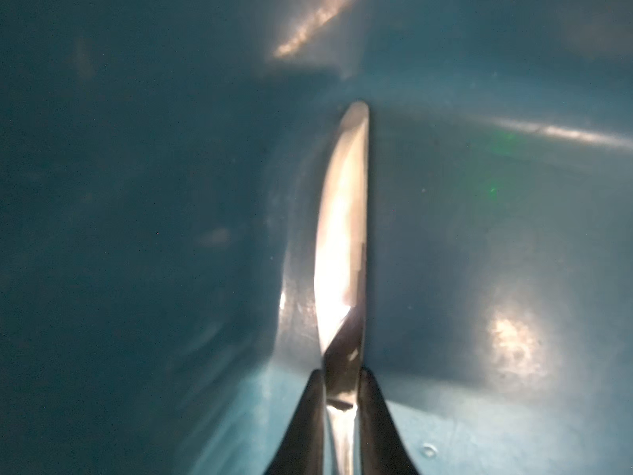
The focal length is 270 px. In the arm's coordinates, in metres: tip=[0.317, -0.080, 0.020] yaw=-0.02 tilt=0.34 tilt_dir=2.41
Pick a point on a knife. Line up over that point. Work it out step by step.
Knife: at (342, 230)
Where the gripper would land: (343, 388)
Error right in the image: about 0.001 m
Error up in the image: about 0.054 m
Image right, in the arm's axes = (cos(yaw), sin(yaw)) = (cos(-0.02), sin(-0.02)) = (1.000, -0.020)
Image up, in the arm's axes = (-sin(yaw), cos(yaw)) = (0.020, 1.000)
Move = error right * image right + error up * image up = 0.001 * (1.000, -0.020) + 0.054 * (0.020, 1.000) = (0.002, 0.054) m
New position = tip + move = (0.317, -0.080) + (0.002, 0.054) = (0.319, -0.026) m
Distance to move = sqrt(0.002^2 + 0.054^2) = 0.054 m
Lined up to begin with (within 0.02 m)? 0.054 >= 0.02, so no
